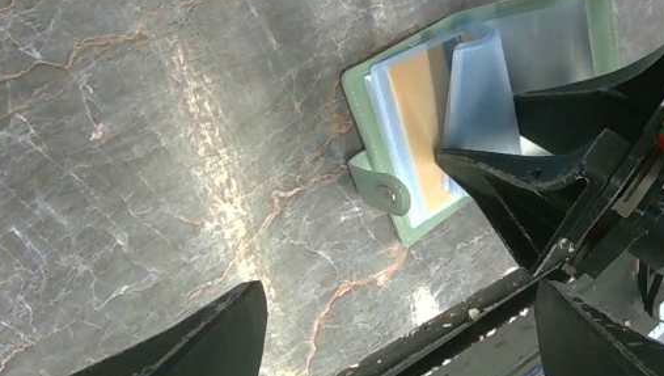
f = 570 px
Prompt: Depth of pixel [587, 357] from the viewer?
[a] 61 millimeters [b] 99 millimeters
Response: b

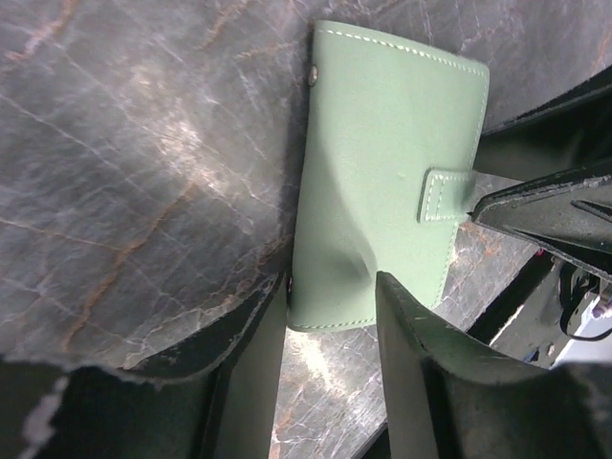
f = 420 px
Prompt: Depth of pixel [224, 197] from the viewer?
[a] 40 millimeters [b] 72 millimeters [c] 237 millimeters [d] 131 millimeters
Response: d

